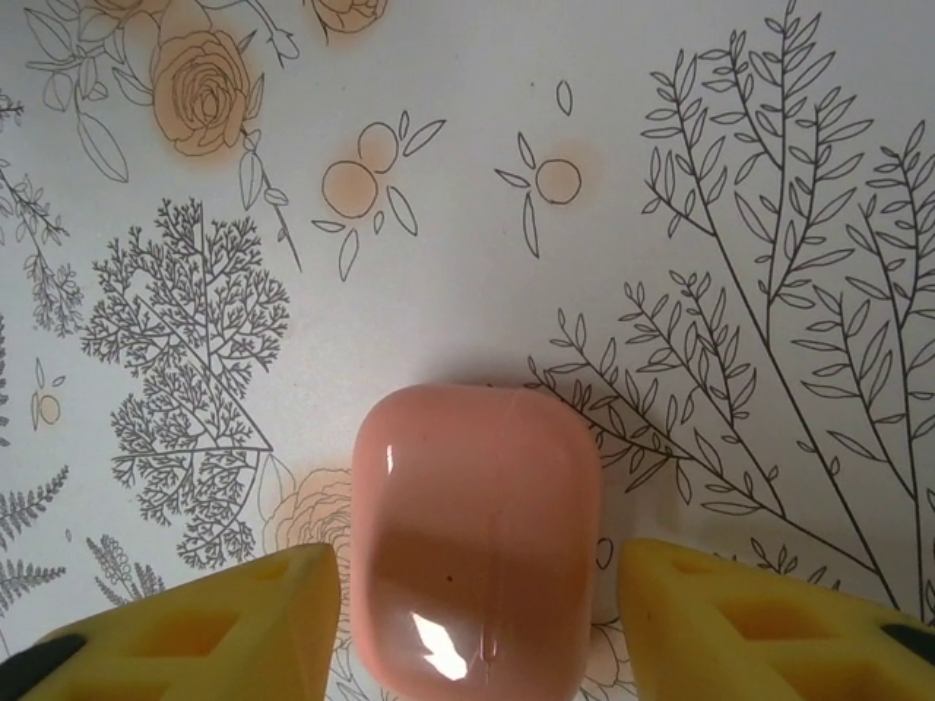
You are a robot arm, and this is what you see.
How much should the claw move across and up or down to aim at the salmon-pink charging case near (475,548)? Give it in cm. Format: JSON Positive means right and down.
Answer: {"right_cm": -0.1, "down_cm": -0.5}
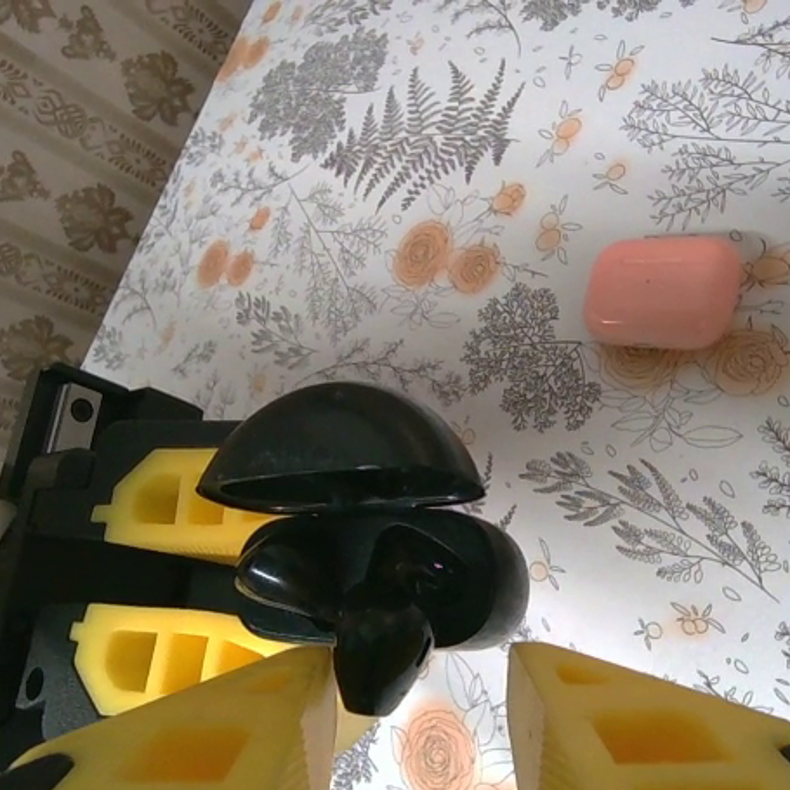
How much should the claw move across and up or down to aim at the black charging case near (405,582)? Give it in cm. Format: JSON Count right and down as positive.
Answer: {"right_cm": -0.2, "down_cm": -0.9}
